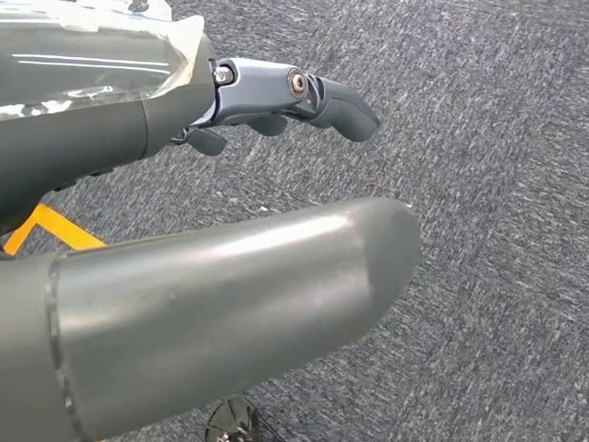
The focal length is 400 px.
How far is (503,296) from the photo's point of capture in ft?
1.856

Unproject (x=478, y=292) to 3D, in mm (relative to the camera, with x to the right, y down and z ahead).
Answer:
(261, 102, 575)

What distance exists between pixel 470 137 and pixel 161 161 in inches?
21.43

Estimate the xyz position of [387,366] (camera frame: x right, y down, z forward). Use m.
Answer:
(0.135, 0.212, 0.578)

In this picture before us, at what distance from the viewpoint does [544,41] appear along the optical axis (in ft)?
2.094

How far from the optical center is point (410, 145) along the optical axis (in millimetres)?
648

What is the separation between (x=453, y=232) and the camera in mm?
602

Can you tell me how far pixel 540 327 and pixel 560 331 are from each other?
0.024 meters

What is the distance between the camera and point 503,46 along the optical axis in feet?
2.139

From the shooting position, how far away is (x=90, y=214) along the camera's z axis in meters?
0.760

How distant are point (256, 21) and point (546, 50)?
50.6 centimetres

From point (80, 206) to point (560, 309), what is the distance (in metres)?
0.831

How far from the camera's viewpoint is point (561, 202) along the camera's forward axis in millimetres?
578

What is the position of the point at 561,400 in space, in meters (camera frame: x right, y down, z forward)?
(0.346, 0.232, 0.522)

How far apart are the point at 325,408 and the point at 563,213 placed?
1.453ft

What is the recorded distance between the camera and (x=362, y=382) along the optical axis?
58.0cm

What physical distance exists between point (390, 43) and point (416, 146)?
199 mm

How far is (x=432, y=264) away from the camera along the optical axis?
0.597 meters
